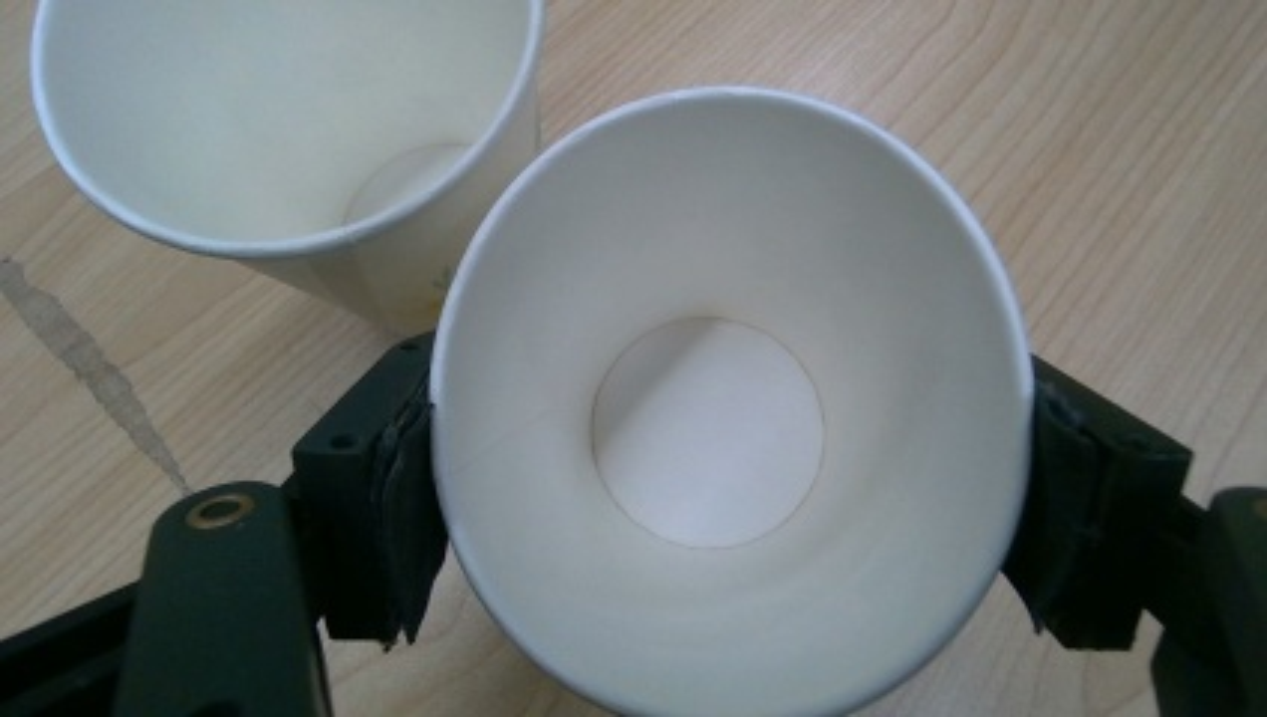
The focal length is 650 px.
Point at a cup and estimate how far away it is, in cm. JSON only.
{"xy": [733, 392], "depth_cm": 13.4}
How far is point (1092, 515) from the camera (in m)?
0.068
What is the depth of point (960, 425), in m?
0.084
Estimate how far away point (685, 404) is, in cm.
13.5
